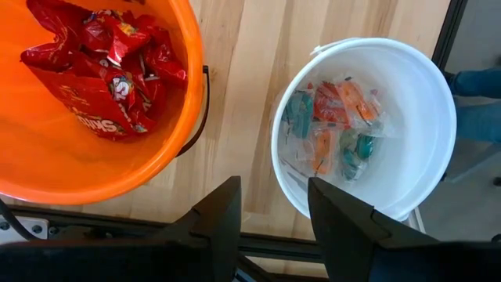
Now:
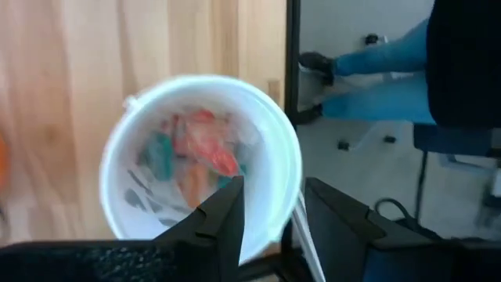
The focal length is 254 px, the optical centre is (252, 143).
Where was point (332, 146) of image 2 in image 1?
hidden
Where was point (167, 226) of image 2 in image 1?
[290, 177]
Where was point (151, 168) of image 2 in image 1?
[289, 122]
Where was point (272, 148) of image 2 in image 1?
[413, 131]
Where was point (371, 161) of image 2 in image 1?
[468, 201]
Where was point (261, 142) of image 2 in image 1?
[400, 123]
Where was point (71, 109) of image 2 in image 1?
[233, 58]
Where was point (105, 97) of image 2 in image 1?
[261, 54]
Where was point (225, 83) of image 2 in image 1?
[401, 51]
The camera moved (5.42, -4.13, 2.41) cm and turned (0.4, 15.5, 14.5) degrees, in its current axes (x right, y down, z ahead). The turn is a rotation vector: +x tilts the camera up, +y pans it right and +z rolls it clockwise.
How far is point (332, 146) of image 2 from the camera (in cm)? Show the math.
In image 1: hidden, so can't triangulate
Depth: about 142.1 cm
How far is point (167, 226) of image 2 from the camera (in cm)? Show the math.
In image 1: (290, 177)
Lens distortion: small
Without the rotation = (290, 177) rotated by (-0.4, -15.5, -14.5) degrees = (229, 177)
Disparity in x = 229 - 167 = 62 px
Pixels from centre = 229 - 252 = -23 px
Depth = (focal length * move right - pixels from centre * move ahead) / disparity = (254 * 5.42 - (-23) * 2.41) / 62 = (1376.68 - (-55.43)) / 62 = 1432.11 / 62 = 23.1 cm
